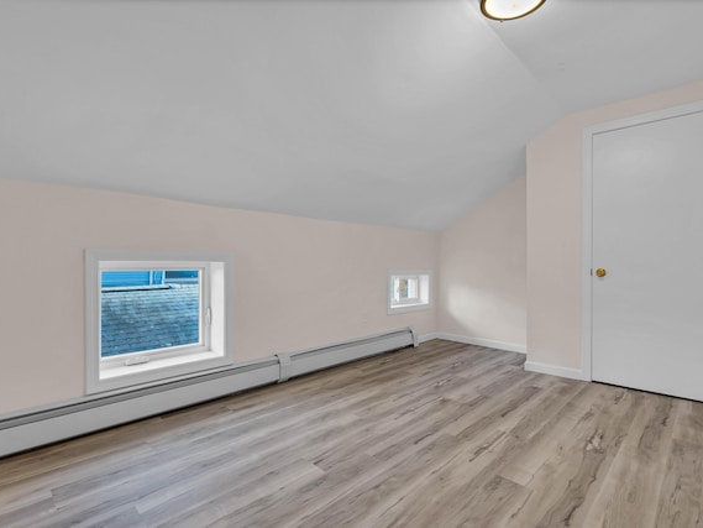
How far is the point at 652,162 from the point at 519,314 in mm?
1779

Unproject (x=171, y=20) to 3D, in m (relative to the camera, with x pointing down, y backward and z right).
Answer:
(-0.93, -1.38, -0.69)

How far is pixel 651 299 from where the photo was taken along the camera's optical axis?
8.71 feet

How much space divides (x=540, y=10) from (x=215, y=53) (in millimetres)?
1591

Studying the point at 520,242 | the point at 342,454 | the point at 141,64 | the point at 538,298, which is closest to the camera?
the point at 141,64

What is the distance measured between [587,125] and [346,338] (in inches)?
105

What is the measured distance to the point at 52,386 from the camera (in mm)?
1826

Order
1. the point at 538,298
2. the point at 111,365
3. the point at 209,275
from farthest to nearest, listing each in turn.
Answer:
the point at 538,298 → the point at 209,275 → the point at 111,365

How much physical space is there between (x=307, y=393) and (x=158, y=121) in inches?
74.2

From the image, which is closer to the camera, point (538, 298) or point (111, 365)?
point (111, 365)

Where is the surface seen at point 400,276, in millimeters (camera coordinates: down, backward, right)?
(140, -4132, 558)

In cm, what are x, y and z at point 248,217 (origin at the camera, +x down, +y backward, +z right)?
(-34, -264, -75)

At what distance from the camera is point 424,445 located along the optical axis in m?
1.84

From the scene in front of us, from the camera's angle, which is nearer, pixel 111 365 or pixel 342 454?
pixel 342 454

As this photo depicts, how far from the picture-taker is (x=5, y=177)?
168cm

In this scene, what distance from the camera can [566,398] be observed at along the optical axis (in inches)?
99.5

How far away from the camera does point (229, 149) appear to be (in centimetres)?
206

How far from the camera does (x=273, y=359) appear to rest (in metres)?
2.73

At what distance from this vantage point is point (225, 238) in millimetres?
2505

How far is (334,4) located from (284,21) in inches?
8.8

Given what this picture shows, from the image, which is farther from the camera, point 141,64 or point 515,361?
point 515,361

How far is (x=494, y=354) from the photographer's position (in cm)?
375

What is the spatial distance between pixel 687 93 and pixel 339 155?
245 centimetres
